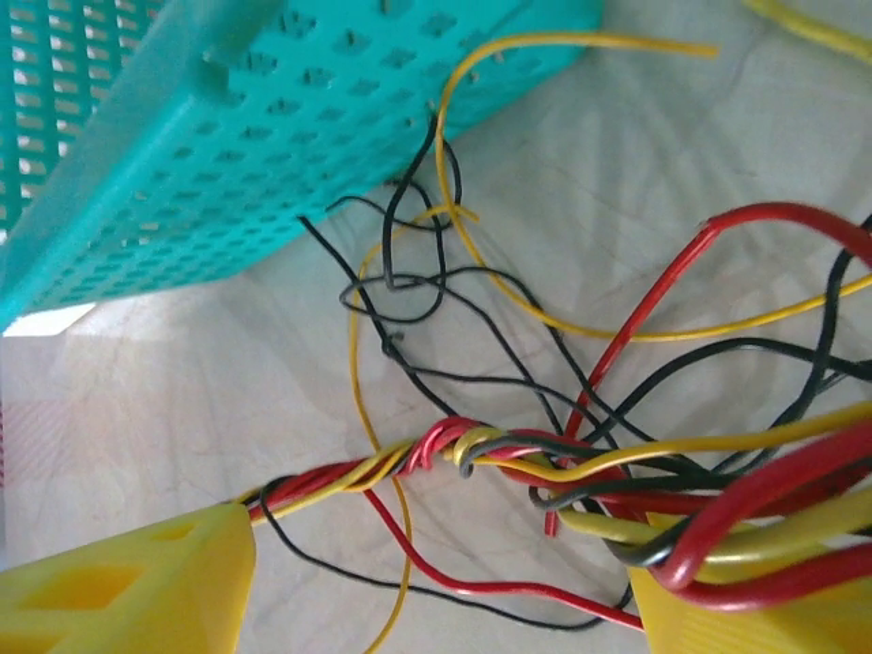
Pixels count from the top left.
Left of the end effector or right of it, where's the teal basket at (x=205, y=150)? Left
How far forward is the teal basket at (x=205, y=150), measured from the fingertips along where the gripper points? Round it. 5 cm
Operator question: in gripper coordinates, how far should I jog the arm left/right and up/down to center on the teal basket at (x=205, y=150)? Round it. Left by 5 cm, up by 6 cm
